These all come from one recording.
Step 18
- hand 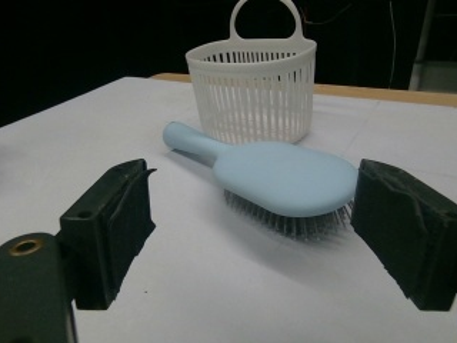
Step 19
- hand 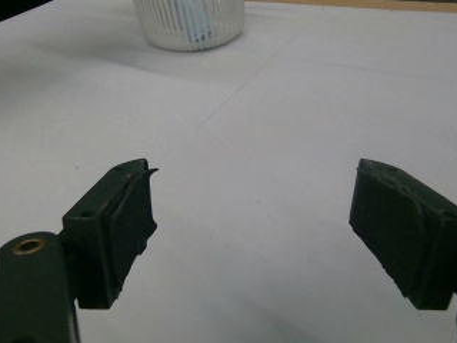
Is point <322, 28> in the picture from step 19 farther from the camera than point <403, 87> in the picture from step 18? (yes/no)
no
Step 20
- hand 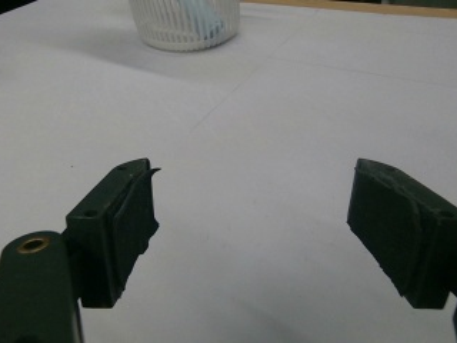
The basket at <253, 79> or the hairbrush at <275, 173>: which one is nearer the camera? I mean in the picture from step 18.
the hairbrush
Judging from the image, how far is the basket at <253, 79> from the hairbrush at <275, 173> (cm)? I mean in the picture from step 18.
10.6cm
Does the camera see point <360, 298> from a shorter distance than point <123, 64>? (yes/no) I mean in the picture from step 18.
yes
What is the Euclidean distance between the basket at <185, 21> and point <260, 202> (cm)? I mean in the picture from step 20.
22.1cm
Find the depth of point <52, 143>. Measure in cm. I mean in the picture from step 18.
41.2cm
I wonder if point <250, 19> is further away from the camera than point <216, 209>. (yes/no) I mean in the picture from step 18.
yes
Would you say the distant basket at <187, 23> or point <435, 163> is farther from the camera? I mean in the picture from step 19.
the distant basket at <187, 23>
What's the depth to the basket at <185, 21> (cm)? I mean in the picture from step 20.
31.1cm
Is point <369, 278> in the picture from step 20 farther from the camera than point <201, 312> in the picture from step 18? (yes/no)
no
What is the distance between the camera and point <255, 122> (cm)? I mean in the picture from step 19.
23.7cm
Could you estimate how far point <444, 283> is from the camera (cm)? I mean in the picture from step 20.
7.3cm
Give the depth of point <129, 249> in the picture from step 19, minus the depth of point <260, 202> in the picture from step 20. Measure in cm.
-10.2cm
